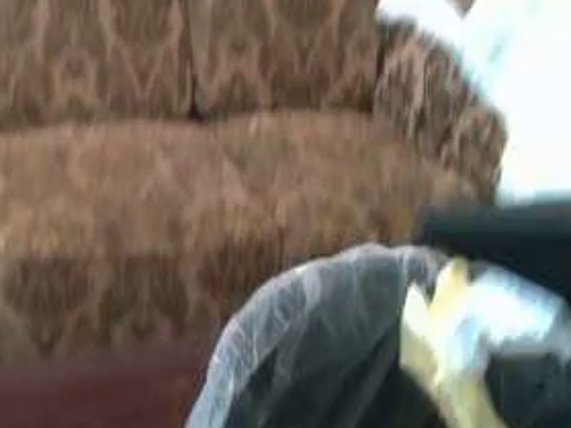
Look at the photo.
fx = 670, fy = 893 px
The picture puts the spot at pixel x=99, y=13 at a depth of 1.69 meters.
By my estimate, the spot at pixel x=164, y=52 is 1.77 meters from the camera.
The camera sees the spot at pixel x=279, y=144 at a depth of 1.69 meters.
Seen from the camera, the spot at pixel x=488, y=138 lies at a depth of 1.55 meters.
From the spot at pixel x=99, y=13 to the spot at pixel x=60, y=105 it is 0.21 meters.
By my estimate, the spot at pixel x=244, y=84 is 1.85 meters from the camera.
